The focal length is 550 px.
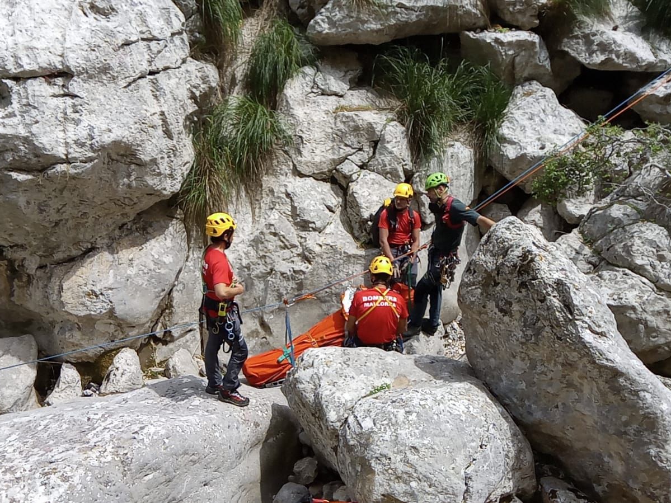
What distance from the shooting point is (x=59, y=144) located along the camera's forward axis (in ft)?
19.6

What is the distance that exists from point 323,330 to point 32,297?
12.0ft

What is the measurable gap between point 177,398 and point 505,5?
742 centimetres

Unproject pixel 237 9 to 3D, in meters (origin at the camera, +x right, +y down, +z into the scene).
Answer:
(-1.45, -3.59, 8.17)

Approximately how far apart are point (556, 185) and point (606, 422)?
3.82 m

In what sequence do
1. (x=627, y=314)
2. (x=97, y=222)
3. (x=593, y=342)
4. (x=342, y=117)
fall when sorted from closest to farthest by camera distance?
(x=593, y=342)
(x=627, y=314)
(x=97, y=222)
(x=342, y=117)

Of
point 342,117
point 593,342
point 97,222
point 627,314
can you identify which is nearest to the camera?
point 593,342

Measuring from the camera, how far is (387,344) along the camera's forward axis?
6.17 m

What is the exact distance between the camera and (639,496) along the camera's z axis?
417 cm

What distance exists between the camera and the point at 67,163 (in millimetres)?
6108

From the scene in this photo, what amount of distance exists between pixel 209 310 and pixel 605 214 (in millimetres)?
4751

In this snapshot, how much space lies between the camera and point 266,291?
769 cm

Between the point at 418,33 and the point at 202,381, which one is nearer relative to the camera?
the point at 202,381

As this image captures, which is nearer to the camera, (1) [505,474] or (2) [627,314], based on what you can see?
(1) [505,474]

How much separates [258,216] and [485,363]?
13.5ft

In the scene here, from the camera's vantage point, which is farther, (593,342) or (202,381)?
(202,381)

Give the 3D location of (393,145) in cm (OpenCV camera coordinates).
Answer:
(84, -154, 802)

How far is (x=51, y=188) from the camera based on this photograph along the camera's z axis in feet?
20.5

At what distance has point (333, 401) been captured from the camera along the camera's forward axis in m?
4.51

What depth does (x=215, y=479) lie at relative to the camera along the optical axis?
186 inches

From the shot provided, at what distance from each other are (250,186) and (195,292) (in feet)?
5.52

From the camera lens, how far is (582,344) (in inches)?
161

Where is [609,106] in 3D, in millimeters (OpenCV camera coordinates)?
(4560, -2424, 9090)
